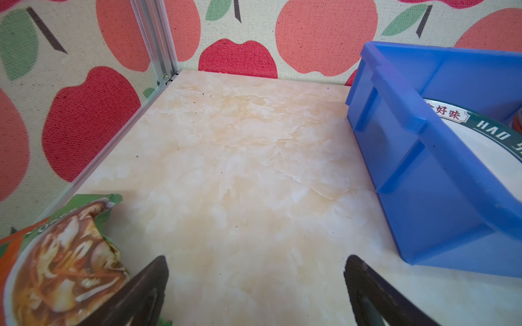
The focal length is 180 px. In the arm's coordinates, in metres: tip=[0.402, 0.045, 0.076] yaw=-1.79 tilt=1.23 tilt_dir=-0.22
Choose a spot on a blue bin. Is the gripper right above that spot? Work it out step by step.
Blue bin: pixel (454, 214)
Where the gripper would land: (254, 292)
Gap right in the picture ≈ 0.126 m
Gap up in the picture ≈ 0.027 m
Picture right, in the arm's axes = (cos(yaw), sin(yaw)) = (cos(-1.79), sin(-1.79)) = (-0.217, -0.976)
Picture up, in the arm's axes = (-sin(yaw), cos(yaw)) = (0.976, -0.217)
Move = gap right · picture right + gap up · picture up = 0.126 · (-0.217, -0.976) + 0.027 · (0.976, -0.217) = (-0.001, -0.129) m
Goal = tip + move = (0.402, 0.045) + (-0.001, -0.129) = (0.401, -0.084) m
Length of the move = √((-0.001)² + (-0.129)²) = 0.129 m
Lined up (within 0.02 m)? 0.129 ≥ 0.02, so no
